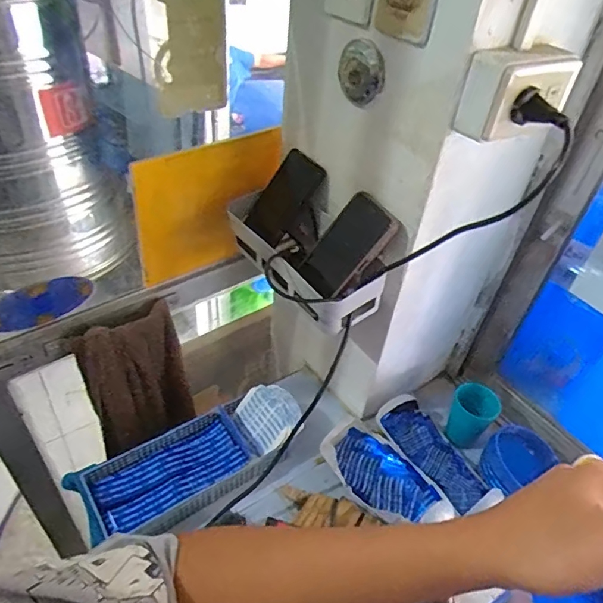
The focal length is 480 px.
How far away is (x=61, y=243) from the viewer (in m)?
1.665

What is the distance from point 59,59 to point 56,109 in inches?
5.73

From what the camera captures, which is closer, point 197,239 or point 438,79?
point 438,79

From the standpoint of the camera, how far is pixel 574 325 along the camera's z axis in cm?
74.9

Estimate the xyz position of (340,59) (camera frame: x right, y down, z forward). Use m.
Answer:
(0.046, -0.286, 0.569)

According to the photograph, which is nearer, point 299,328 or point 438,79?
point 438,79

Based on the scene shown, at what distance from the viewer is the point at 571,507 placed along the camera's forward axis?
266 mm

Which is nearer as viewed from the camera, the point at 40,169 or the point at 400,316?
the point at 400,316

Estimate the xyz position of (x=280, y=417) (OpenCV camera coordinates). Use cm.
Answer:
(-3.2, 18.0, 73.9)

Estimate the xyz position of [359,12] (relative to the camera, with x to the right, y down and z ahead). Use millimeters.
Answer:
(62, -311, 519)

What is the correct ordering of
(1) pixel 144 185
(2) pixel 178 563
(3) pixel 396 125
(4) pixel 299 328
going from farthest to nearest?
(4) pixel 299 328, (1) pixel 144 185, (3) pixel 396 125, (2) pixel 178 563

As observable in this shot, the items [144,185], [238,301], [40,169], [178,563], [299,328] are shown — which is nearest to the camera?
[178,563]

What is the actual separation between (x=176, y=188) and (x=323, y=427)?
434mm

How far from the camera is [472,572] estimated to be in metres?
0.270

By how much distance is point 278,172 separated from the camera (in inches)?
28.33

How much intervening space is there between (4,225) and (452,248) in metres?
1.414

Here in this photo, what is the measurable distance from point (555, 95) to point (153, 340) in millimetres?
610

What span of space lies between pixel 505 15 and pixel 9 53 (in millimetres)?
1283

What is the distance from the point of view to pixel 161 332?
2.432 feet

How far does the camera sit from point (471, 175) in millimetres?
566

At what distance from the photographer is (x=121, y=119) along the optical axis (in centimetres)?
131.7

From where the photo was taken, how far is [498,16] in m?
0.445

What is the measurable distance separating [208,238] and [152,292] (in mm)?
122
